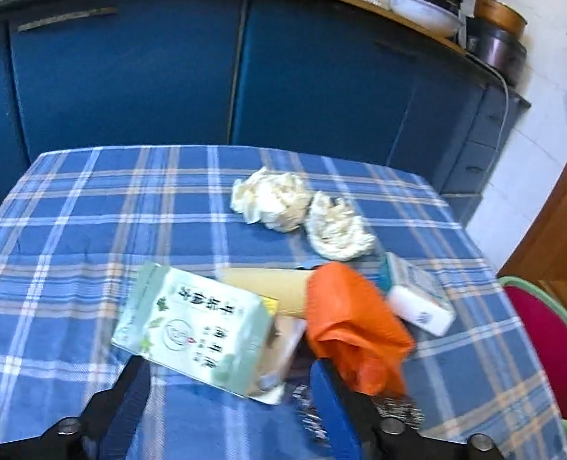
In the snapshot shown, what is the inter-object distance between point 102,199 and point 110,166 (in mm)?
70

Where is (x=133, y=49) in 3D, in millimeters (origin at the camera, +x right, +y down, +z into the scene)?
(-220, -299, 414)

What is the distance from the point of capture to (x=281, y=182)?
0.916 ft

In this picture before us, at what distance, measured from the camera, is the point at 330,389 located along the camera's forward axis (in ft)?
0.302

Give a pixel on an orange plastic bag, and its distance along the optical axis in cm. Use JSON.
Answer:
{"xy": [354, 323], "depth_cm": 15.6}

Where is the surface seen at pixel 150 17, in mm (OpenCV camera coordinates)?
(-186, -343, 393)

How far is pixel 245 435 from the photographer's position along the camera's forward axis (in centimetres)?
15.4

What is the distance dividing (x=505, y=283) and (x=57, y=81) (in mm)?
728

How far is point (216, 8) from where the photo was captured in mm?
432

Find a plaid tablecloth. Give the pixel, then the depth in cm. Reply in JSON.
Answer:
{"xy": [43, 287], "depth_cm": 19.6}

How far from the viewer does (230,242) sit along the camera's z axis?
27.4cm

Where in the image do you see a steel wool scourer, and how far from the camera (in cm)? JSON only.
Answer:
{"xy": [306, 416], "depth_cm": 15.8}

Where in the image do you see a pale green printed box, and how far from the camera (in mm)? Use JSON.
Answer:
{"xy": [191, 326], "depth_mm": 166}

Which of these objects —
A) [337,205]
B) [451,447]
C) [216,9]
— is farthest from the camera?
[216,9]

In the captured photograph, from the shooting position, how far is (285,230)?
0.289 meters

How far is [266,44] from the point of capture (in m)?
0.512

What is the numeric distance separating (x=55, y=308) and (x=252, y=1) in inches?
21.00

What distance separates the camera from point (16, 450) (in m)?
0.047

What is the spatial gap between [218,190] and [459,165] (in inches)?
41.98

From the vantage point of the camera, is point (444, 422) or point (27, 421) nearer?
point (27, 421)

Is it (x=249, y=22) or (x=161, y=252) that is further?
(x=249, y=22)
